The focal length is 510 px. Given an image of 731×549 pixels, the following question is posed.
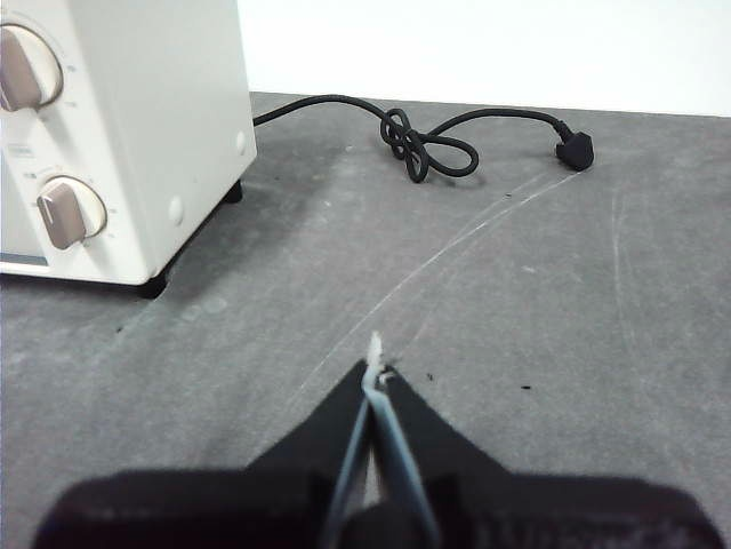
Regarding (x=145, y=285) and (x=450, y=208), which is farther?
(x=450, y=208)

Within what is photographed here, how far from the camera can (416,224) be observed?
17.12 inches

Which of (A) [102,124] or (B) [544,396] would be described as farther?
(B) [544,396]

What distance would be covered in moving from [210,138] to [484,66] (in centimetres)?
44.7

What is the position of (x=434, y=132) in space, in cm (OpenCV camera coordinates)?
(6.2, -14.6, 53.5)

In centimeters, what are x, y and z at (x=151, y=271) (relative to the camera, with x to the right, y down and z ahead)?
(-13.5, -0.1, 31.2)

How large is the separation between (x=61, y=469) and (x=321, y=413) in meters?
0.206

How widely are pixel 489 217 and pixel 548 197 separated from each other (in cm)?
7.4

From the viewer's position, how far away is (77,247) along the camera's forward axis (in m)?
0.300

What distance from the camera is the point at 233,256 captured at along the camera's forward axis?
390 mm

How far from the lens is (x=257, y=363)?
29.8 cm

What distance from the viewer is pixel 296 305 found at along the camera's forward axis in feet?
1.124

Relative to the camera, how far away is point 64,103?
9.84 inches

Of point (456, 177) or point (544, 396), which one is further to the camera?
point (456, 177)

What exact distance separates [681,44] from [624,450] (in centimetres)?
58.3

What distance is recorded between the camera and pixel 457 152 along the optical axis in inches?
22.17

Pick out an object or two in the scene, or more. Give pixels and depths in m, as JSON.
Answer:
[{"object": "plug", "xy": [573, 150], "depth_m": 0.516}]

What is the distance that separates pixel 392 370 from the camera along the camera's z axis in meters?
0.124
